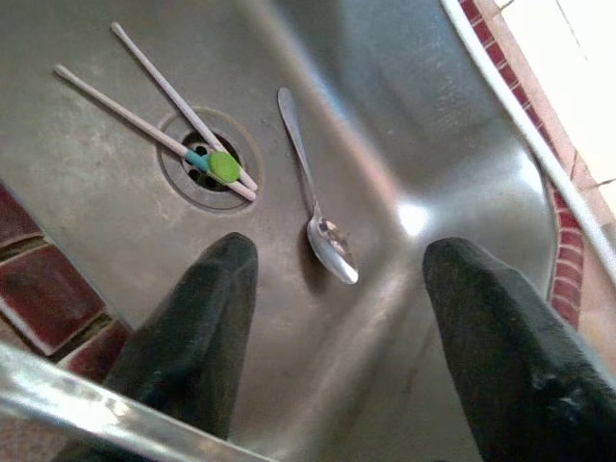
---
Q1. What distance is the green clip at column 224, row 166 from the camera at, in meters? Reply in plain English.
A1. Depth: 0.283 m.

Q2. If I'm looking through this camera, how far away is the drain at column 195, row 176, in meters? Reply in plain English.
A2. It's roughly 0.275 m from the lens.

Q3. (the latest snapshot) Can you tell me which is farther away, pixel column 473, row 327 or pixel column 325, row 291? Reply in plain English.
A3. Farther: pixel column 325, row 291

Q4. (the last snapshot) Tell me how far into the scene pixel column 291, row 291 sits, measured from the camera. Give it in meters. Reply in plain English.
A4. 0.296 m.

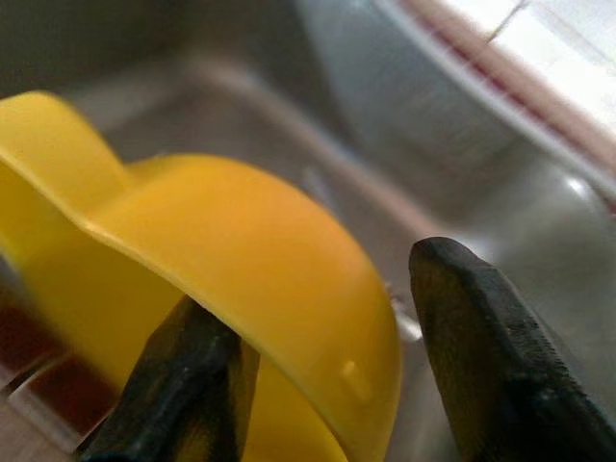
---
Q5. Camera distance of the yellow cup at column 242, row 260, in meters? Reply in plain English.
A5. That's 0.069 m.

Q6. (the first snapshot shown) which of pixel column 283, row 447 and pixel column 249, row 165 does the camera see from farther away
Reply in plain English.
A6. Pixel column 249, row 165, by depth.

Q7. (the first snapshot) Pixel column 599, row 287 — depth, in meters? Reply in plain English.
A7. Its depth is about 0.280 m.

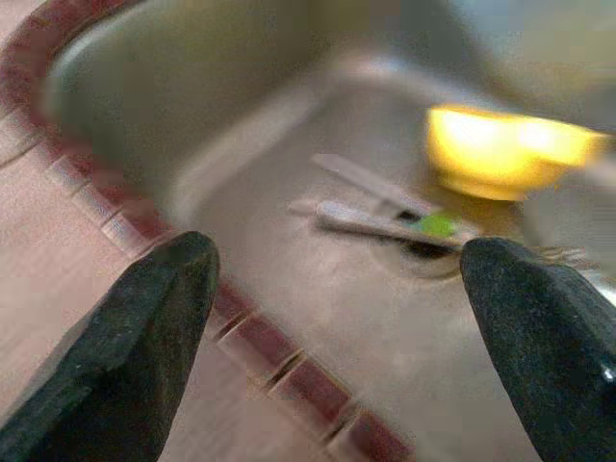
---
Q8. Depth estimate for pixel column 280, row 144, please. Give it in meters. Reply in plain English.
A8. 0.352 m, roughly.

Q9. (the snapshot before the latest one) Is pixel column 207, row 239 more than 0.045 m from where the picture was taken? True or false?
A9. True.

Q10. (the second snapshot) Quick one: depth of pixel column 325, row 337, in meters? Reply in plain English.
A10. It's about 0.071 m away.

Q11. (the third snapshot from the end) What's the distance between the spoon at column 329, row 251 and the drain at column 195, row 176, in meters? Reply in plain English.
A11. It comes to 0.117 m.

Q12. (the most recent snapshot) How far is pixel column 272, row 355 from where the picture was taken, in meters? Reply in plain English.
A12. Its depth is about 0.110 m.

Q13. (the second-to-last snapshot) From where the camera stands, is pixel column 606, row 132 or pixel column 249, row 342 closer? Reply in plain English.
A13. That's pixel column 249, row 342.

